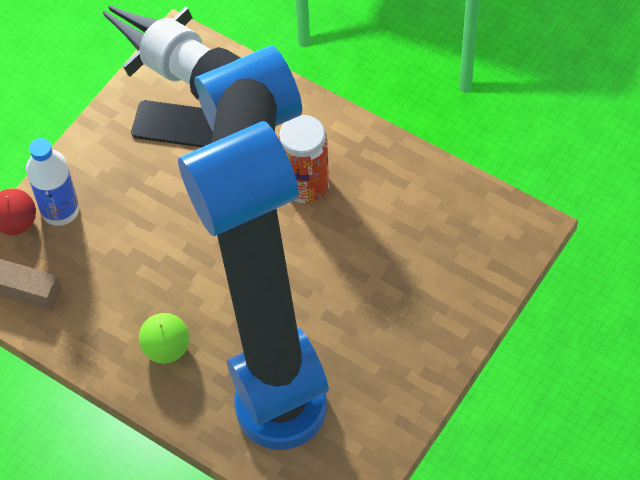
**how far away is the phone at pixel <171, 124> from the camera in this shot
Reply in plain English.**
Approximately 2.47 m.

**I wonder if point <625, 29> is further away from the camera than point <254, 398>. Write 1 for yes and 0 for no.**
1

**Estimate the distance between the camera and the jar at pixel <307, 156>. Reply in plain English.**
Roughly 2.30 m from the viewpoint.

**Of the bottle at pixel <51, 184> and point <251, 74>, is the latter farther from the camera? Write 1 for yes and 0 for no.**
0

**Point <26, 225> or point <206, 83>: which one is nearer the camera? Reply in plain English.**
Closer: point <206, 83>

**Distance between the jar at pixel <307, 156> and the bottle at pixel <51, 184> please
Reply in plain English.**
~0.37 m

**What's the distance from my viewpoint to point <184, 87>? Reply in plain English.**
Point <184, 87> sits about 2.52 m away.

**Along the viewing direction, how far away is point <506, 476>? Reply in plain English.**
Looks like 3.12 m.

